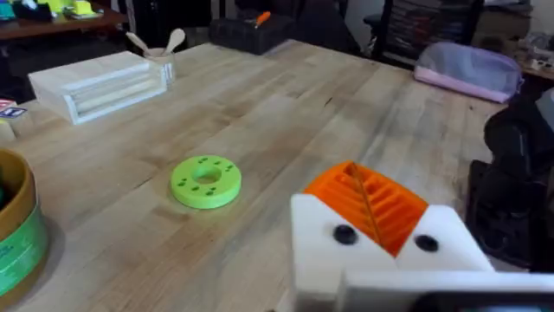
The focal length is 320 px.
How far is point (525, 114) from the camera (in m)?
0.36
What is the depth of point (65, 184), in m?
0.40
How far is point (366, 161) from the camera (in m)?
0.50
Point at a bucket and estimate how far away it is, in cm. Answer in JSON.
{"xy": [17, 229], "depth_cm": 24.4}
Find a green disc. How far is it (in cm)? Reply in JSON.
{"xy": [206, 181], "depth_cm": 41.5}
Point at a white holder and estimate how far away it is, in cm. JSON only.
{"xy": [381, 252], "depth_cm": 10.3}
